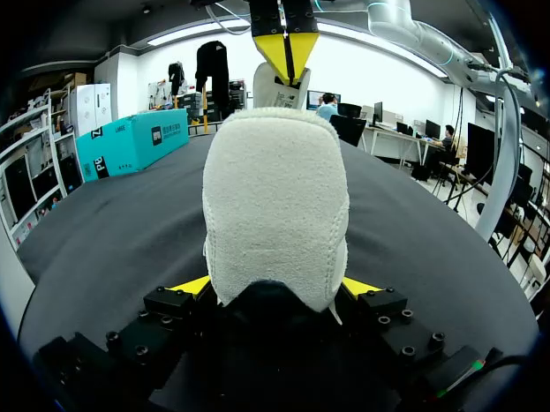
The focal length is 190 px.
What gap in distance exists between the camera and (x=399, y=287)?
120 millimetres

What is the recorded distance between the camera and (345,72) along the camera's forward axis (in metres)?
2.568

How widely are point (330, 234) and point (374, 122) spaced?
345.2 centimetres

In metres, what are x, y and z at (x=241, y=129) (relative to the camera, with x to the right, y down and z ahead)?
(-0.011, -0.024, 0.055)

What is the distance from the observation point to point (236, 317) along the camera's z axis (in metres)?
0.066

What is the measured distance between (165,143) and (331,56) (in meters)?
3.393

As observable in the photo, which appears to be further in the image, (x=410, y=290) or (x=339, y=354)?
(x=410, y=290)

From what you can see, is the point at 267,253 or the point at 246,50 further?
the point at 246,50

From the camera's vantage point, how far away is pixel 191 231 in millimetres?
188

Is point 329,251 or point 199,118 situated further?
point 199,118

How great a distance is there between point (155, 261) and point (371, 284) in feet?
0.631

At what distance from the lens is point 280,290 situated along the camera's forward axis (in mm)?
63

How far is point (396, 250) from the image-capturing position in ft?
0.527

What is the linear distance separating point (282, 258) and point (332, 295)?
30mm

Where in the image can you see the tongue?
(276, 88)

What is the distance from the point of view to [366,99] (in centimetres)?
280.6

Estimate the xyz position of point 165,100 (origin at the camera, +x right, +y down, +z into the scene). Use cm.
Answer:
(-203.0, -197.4, 260.9)

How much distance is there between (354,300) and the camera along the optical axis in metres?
0.072
